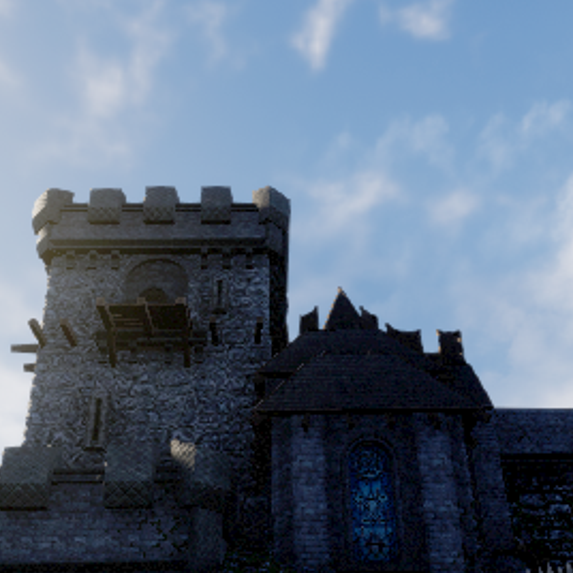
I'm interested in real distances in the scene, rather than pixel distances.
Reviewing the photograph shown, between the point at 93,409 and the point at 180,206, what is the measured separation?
1089 cm

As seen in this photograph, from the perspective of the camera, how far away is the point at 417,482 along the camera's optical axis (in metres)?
19.8

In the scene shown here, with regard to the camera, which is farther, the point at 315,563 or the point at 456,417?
the point at 456,417

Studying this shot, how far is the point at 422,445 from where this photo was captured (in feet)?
66.4

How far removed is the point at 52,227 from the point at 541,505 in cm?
2658

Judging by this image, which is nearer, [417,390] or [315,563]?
[315,563]

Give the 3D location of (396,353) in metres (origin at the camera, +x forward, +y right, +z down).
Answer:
(24.21, 3.90, 2.52)

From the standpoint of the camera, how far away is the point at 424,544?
18615 mm

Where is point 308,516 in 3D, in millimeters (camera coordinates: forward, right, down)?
(18860, 652, 6670)

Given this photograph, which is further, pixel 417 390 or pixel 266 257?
pixel 266 257

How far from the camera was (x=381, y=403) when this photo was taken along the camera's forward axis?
68.9ft

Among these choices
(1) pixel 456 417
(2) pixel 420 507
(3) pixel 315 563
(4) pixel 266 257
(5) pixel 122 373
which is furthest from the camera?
(4) pixel 266 257

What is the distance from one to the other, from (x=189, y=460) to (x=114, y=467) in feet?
7.03

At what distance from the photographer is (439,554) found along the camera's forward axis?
18.2m

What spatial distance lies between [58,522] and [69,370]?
414 inches

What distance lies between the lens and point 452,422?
68.7ft

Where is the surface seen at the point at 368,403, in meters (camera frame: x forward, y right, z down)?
(21.01, 2.57, 3.72)

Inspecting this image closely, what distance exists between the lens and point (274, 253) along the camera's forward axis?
32.1 metres

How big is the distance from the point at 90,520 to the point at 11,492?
2.36 metres

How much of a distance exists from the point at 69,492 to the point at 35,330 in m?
10.5

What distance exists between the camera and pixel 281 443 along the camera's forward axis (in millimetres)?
20425

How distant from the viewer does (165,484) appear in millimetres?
19311

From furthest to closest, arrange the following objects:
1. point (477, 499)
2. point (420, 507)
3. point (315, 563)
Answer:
point (477, 499) → point (420, 507) → point (315, 563)
